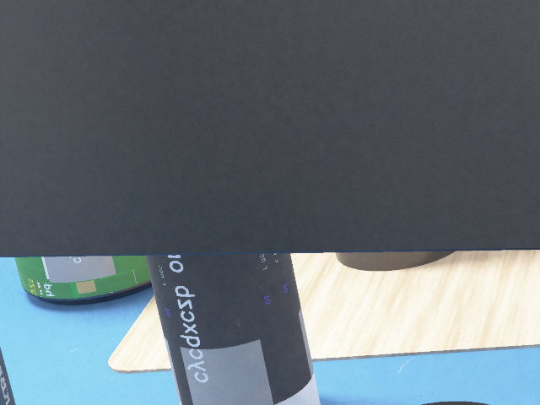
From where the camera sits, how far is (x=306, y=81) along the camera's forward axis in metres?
0.438

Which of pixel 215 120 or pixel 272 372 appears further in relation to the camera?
pixel 272 372

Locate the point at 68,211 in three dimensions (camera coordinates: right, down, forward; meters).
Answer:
(-0.056, 0.002, 0.484)

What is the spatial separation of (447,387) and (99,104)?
184mm

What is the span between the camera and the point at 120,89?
46.2 cm

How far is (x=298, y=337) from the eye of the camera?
570 millimetres

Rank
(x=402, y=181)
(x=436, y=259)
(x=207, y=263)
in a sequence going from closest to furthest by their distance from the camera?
(x=402, y=181)
(x=207, y=263)
(x=436, y=259)

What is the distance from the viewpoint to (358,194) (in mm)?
445

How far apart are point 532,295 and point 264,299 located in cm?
13.1

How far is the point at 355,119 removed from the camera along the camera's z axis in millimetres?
437

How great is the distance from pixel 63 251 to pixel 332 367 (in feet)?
0.520

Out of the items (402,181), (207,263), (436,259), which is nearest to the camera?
(402,181)

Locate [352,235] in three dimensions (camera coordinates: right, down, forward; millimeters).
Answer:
(21, 9, 450)

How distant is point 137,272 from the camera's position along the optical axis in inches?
28.01

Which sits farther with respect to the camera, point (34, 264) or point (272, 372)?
point (34, 264)

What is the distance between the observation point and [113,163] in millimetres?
472

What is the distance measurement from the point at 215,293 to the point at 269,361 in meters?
0.031

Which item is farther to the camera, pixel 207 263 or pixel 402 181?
pixel 207 263

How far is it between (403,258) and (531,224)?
0.849 feet

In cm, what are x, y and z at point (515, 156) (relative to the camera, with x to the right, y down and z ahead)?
(6.0, -1.1, 42.3)

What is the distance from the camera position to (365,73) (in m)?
0.431

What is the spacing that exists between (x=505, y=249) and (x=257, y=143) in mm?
70

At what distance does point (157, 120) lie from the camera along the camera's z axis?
46.1 centimetres
